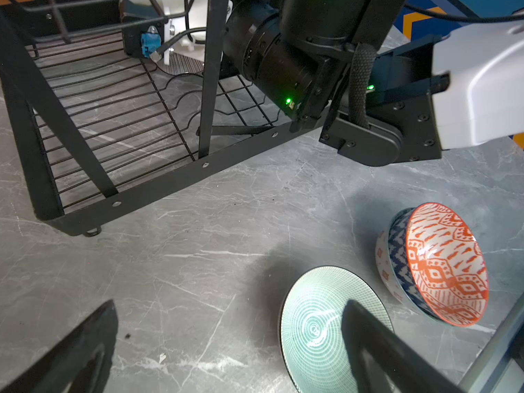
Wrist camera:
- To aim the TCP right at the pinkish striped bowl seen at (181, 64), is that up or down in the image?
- up
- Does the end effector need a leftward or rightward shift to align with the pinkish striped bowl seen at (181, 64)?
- left
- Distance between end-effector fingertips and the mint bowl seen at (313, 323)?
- 207 millimetres
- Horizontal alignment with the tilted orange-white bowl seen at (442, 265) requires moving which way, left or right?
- right
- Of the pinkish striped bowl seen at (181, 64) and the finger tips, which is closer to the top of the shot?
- the pinkish striped bowl seen at (181, 64)
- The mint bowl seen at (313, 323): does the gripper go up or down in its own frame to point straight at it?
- down
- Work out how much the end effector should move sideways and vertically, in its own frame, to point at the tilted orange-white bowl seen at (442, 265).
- 264 millimetres right, 128 millimetres down
